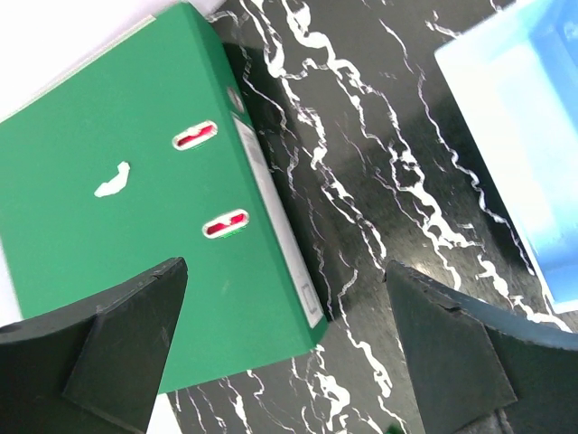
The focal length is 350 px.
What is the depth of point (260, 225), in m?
0.28
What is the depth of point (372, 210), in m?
0.31
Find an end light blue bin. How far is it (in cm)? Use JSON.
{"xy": [515, 109], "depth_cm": 25.4}
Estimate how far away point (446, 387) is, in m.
0.09
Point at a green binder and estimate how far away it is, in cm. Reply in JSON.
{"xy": [135, 199], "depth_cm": 31.3}
